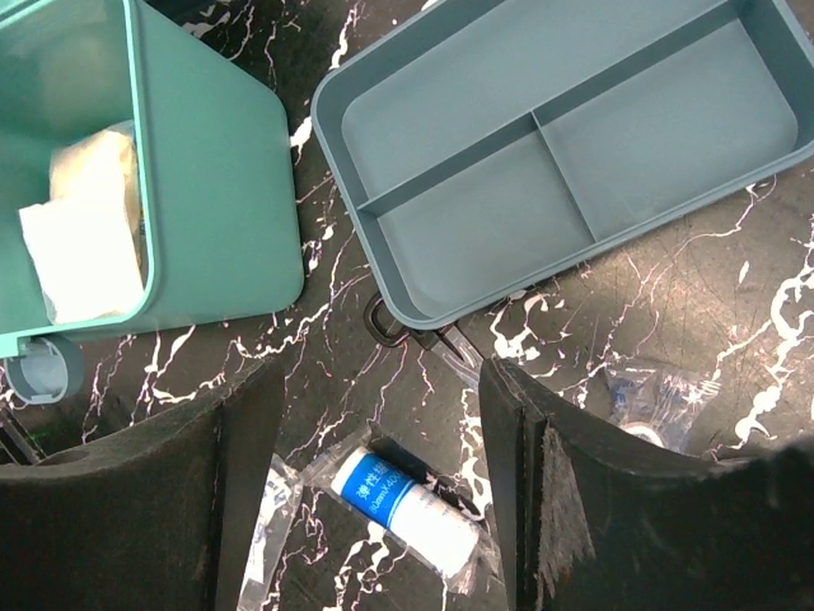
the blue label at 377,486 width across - 3 centimeters
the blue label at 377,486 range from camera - 27 centimeters
